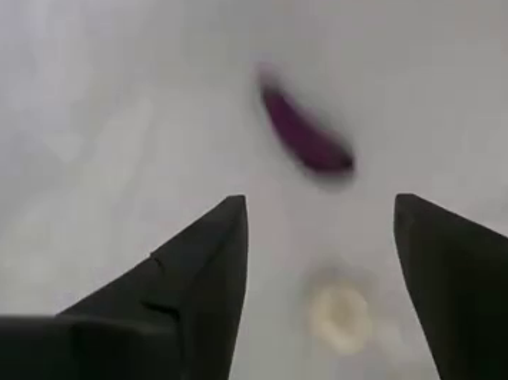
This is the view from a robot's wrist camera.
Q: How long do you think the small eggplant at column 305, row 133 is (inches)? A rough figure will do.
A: 2 in.
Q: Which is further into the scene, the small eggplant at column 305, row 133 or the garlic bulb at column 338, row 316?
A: The garlic bulb.
